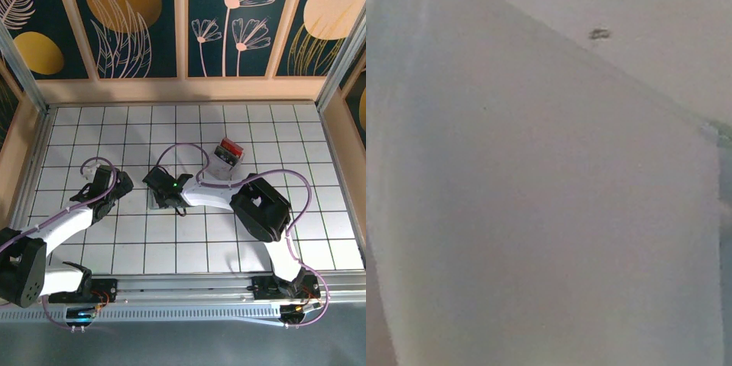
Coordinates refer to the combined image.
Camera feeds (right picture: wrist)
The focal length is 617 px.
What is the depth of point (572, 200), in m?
0.091
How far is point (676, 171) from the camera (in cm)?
9.6
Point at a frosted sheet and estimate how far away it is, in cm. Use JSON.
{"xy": [544, 254], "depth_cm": 8.9}
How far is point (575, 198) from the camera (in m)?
0.091
